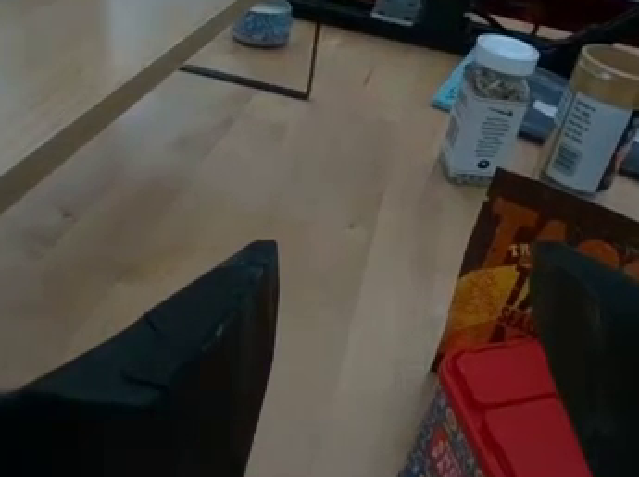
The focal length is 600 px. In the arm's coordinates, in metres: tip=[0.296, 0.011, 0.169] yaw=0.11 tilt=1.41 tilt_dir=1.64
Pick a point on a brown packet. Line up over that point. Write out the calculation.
Brown packet: at (530, 213)
Spot straight below the gripper: below the picture
Gap right in the picture ≈ 0.073 m
Gap up in the picture ≈ 0.118 m
Picture right, in the arm's axes = (cos(yaw), sin(yaw)) = (cos(0.11), sin(0.11)) = (0.994, 0.110)
Picture up, in the arm's axes = (-sin(yaw), cos(yaw)) = (-0.110, 0.994)
Move = gap right * picture right + gap up * picture up = 0.073 * (0.994, 0.110) + 0.118 * (-0.110, 0.994) = (0.060, 0.125) m
Target = tip + move = (0.296, 0.011) + (0.060, 0.125) = (0.356, 0.136) m
Distance to move = sqrt(0.060^2 + 0.125^2) = 0.139 m
Lined up to begin with (within 0.02 m)? 0.139 >= 0.02, so no
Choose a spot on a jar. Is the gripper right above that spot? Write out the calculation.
Jar: at (493, 98)
Spot straight below the gripper: below the picture
Gap right in the picture ≈ 0.105 m
Gap up in the picture ≈ 0.303 m
Picture right, in the arm's axes = (cos(yaw), sin(yaw)) = (cos(0.11), sin(0.11)) = (0.994, 0.110)
Picture up, in the arm's axes = (-sin(yaw), cos(yaw)) = (-0.110, 0.994)
Move = gap right * picture right + gap up * picture up = 0.105 * (0.994, 0.110) + 0.303 * (-0.110, 0.994) = (0.071, 0.313) m
Target = tip + move = (0.296, 0.011) + (0.071, 0.313) = (0.367, 0.324) m
Distance to move = sqrt(0.071^2 + 0.313^2) = 0.321 m
Lined up (within 0.02 m)? 0.321 >= 0.02, so no
